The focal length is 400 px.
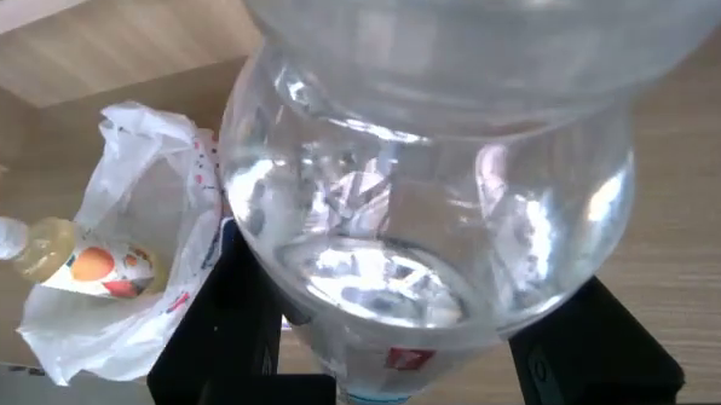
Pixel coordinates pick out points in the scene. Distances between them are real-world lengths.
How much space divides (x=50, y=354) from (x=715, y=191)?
652mm

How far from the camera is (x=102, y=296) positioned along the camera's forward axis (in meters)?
0.477

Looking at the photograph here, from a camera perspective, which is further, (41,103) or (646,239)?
(41,103)

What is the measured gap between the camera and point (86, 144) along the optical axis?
67.4 centimetres

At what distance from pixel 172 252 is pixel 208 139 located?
153 millimetres

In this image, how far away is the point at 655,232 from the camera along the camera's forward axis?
1.100 ft

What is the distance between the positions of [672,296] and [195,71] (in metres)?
0.649

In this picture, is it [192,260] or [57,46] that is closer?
[192,260]

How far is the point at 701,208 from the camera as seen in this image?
0.331 metres

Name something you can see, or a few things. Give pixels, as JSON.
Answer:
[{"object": "clear bottle", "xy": [445, 196]}]

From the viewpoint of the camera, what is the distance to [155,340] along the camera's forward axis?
43.2cm

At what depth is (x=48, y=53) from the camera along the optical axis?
61.5 centimetres

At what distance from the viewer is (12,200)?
0.695m

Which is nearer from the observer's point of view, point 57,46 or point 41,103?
point 57,46

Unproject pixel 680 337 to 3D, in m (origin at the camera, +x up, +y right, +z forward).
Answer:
(-0.103, 0.242, 0.303)

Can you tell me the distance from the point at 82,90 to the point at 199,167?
0.402 metres

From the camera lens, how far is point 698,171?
342 mm

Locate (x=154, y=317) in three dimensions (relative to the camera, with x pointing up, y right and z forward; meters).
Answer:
(-0.125, -0.223, 0.420)
